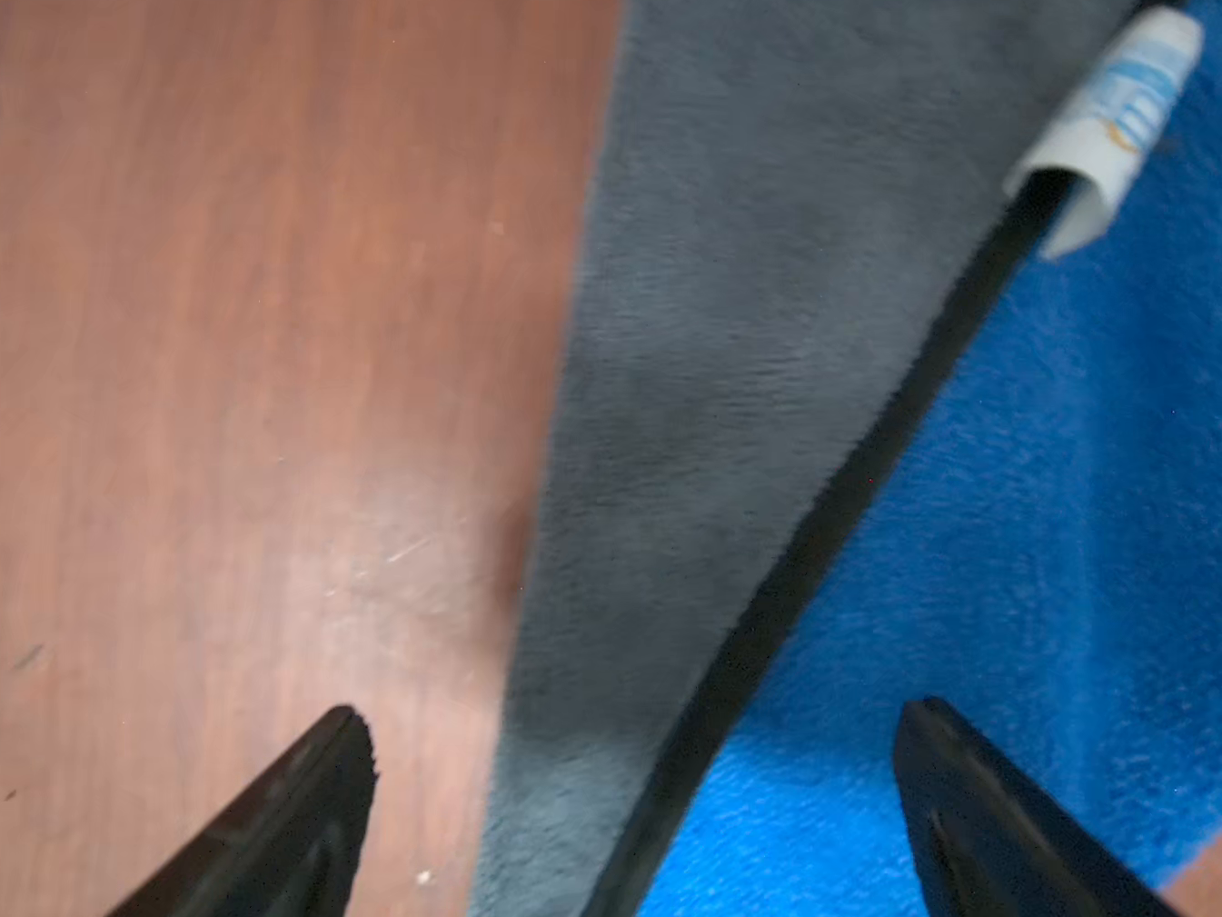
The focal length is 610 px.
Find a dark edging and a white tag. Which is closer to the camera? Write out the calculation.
Dark edging: pixel (841, 507), depth: about 11.8 cm
White tag: pixel (1120, 110), depth: about 9.8 cm
Depths: 9.8 < 11.8
Answer: white tag
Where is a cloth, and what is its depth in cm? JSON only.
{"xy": [1120, 469], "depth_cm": 11.5}
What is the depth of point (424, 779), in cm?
13.2
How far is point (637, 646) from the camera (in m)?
0.12
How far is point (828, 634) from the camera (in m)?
0.12
